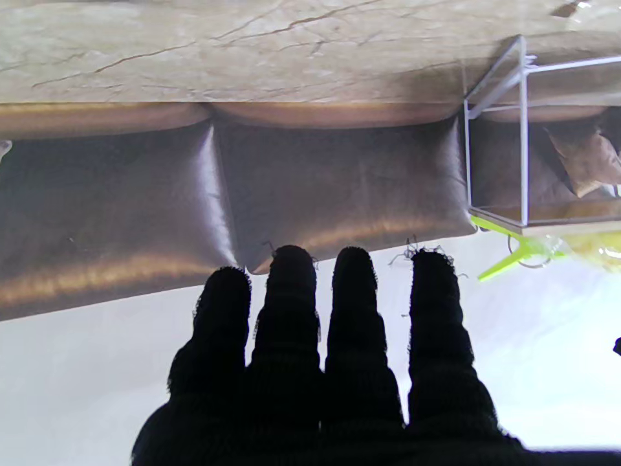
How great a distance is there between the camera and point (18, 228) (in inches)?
15.29

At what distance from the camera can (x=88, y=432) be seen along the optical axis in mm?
385

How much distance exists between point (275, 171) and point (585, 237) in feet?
1.233

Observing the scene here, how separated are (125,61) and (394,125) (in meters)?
0.375

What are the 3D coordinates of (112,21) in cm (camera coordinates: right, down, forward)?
(-12.6, -13.6, 23.3)

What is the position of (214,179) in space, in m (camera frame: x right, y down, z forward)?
(-0.121, -0.068, 0.459)

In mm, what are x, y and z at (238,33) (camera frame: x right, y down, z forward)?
(-53, -147, 264)

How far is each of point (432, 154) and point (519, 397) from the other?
1.699 feet

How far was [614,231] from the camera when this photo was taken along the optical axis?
34.9cm

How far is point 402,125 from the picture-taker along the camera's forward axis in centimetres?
54.7

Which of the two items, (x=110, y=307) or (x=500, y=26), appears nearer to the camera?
(x=500, y=26)

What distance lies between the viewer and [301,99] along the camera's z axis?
0.474 metres

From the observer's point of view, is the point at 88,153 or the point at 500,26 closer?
the point at 500,26

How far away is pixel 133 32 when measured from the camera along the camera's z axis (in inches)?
9.77

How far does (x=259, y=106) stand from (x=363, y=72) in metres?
0.157

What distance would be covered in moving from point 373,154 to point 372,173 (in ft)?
0.098

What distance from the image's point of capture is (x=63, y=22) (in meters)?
0.229

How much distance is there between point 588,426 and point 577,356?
15.2 centimetres

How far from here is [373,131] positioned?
53.8 cm

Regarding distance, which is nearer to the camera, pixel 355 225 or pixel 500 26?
pixel 500 26

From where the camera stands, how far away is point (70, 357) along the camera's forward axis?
15.32 inches
